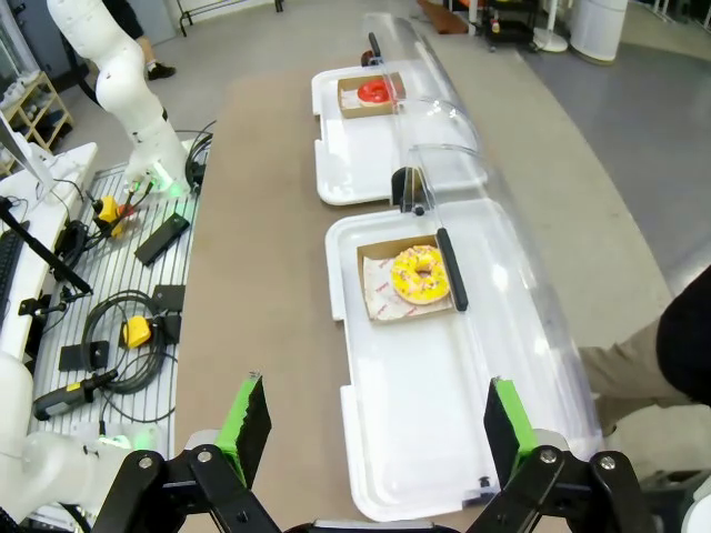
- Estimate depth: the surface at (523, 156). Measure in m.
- The surface at (523, 156) sits about 1.957 metres away.
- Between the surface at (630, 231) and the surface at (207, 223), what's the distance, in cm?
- It comes to 187.9 centimetres.
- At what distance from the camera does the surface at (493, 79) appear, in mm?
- About 2369 millimetres from the camera.
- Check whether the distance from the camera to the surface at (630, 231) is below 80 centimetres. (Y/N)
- N.
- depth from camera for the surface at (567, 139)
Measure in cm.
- 201.4 centimetres, roughly.
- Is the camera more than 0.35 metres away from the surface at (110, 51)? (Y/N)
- Y.
